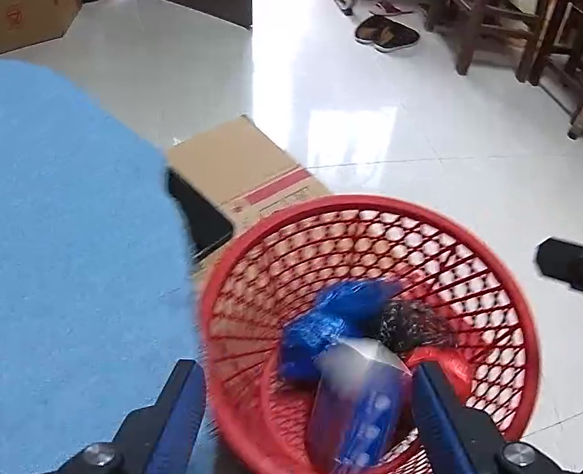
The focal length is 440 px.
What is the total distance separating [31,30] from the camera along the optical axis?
65.63 inches

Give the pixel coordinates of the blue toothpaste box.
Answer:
(359, 421)

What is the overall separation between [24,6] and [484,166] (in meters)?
2.048

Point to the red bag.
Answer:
(444, 362)

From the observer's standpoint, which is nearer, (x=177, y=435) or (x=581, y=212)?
(x=177, y=435)

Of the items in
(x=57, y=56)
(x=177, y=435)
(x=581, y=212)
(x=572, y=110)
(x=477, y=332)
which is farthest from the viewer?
(x=57, y=56)

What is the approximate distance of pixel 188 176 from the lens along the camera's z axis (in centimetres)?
53.9

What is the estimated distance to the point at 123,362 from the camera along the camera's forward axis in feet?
0.705

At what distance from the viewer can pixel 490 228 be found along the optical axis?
1.072m

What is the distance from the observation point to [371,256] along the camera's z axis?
38.0 centimetres

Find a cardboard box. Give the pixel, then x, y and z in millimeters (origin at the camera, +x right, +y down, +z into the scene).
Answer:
(241, 175), at (-64, -78, 550)

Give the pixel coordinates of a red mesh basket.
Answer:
(483, 268)

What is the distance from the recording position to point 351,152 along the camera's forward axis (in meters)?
1.233

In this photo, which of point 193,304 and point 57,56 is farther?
point 57,56

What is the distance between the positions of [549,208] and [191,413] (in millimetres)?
1296

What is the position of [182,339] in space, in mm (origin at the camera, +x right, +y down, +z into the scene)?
(-61, 57, 236)

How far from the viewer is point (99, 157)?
0.311m

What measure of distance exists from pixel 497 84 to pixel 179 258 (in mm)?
1667

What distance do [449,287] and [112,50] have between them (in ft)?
5.829

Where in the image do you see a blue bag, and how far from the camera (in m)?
(335,306), 0.359 m

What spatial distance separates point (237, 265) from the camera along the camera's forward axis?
31.5 centimetres

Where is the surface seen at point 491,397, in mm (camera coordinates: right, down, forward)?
(159, 127, 306)

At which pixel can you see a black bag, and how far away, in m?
[410,322], 0.359 m
